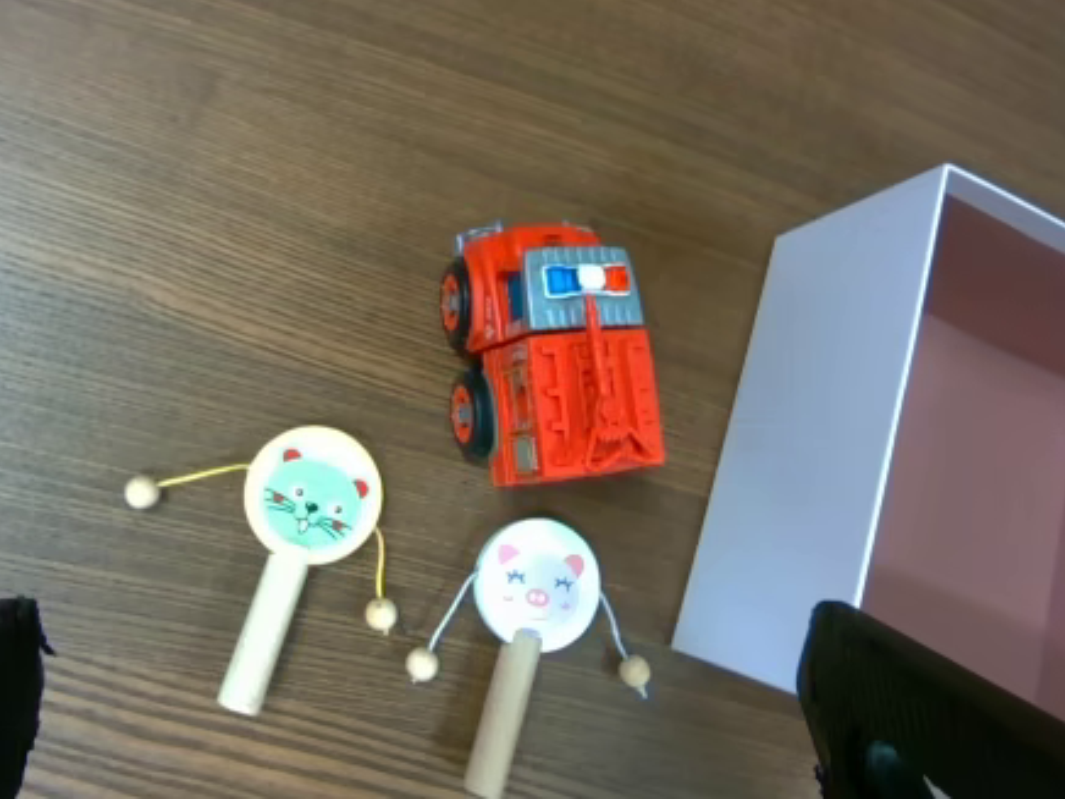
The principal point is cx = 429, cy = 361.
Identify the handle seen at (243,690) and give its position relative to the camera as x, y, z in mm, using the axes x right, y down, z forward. (-61, 110, 265)
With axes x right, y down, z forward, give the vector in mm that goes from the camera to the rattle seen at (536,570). (42, 81, 304)
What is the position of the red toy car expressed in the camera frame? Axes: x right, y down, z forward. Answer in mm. (41, 16, 255)
